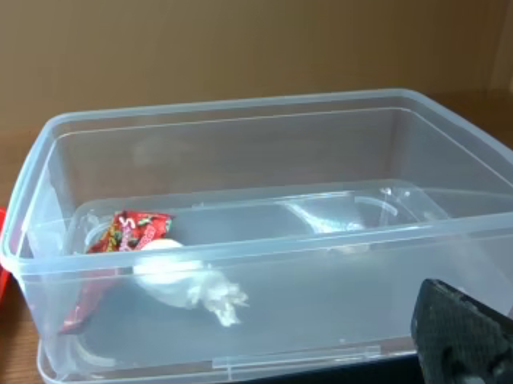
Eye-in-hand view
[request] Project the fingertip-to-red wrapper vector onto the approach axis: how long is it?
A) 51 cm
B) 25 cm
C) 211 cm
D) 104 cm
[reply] B
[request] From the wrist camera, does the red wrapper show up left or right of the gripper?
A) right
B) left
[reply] B
